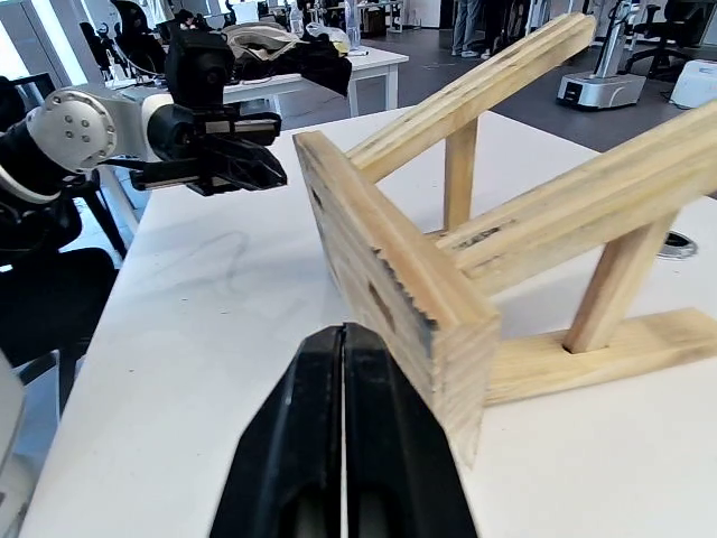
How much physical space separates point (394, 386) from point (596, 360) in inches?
8.87

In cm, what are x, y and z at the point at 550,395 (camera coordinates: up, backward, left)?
(-6.5, -23.1, -13.5)

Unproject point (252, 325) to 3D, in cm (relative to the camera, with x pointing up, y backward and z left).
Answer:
(-2.5, -32.2, 9.4)

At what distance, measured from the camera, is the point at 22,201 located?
1.005 feet

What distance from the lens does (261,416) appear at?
65 millimetres

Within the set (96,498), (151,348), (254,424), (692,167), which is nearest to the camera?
(254,424)

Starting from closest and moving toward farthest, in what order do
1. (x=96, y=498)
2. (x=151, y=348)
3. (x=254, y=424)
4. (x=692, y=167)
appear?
(x=254, y=424) → (x=692, y=167) → (x=96, y=498) → (x=151, y=348)

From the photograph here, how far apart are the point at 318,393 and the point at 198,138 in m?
0.289

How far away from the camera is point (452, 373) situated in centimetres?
12.8

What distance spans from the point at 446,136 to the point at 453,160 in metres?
0.036

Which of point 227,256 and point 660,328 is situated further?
point 227,256

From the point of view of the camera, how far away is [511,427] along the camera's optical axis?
0.219 meters

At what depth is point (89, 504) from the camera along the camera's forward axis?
21.9cm

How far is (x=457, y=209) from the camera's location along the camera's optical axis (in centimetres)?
33.5

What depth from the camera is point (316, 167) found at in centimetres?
22.7

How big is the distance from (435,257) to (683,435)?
0.204 meters

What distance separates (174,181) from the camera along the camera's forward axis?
0.282 m

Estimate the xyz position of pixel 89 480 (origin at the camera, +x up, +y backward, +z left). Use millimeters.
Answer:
(-124, -231, 180)

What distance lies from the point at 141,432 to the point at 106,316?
6.84 inches

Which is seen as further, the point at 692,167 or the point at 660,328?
the point at 660,328

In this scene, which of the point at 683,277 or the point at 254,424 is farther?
the point at 683,277

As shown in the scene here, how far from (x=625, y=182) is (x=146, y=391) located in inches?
13.48

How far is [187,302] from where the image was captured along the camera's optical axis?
36.6 cm
